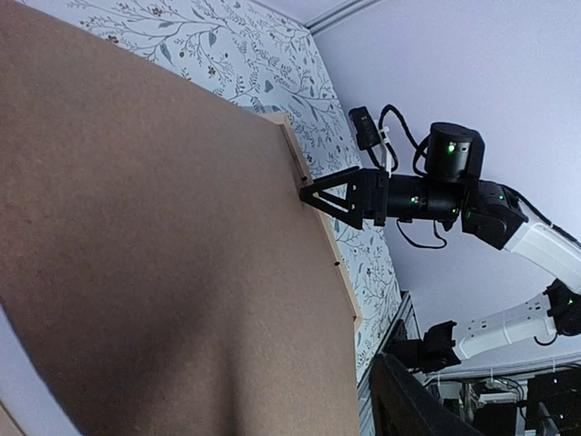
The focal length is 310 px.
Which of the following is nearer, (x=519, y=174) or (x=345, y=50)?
(x=519, y=174)

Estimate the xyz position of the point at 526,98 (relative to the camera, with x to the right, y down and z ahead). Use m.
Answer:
(0.514, -0.249, 0.501)

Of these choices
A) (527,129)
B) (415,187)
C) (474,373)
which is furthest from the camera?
(474,373)

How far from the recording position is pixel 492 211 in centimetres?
32.0

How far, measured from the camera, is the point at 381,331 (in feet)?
1.884

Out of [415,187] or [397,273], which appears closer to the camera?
[415,187]

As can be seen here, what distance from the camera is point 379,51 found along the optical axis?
2.136ft

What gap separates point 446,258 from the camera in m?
0.679

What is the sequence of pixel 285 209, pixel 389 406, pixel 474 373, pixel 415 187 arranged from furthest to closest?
pixel 474 373 → pixel 415 187 → pixel 285 209 → pixel 389 406

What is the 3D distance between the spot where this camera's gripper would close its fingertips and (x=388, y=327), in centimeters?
58.4

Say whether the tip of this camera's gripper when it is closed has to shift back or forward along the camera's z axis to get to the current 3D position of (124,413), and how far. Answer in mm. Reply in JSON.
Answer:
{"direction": "back", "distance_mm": 27}

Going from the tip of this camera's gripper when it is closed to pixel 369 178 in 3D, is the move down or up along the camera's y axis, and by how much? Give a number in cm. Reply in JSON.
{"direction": "up", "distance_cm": 9.0}

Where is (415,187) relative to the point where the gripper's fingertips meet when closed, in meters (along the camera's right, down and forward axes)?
(0.157, -0.084, 0.268)

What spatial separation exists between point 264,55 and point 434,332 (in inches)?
23.28

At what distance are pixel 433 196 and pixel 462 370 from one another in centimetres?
65.4

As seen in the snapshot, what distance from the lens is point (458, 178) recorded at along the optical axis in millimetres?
337

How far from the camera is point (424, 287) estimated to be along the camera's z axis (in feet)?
2.384

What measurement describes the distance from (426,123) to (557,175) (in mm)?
335

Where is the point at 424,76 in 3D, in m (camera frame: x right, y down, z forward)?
(0.310, -0.312, 0.612)

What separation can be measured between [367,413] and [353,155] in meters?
0.521

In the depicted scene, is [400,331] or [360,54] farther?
[360,54]

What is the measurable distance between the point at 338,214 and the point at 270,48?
1.092 ft

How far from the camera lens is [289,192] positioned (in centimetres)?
34.4

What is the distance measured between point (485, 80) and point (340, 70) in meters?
0.351

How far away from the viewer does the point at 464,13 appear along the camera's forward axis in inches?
20.44

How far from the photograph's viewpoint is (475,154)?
31.8 cm

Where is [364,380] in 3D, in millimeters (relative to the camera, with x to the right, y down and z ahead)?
(133, 289, 475)
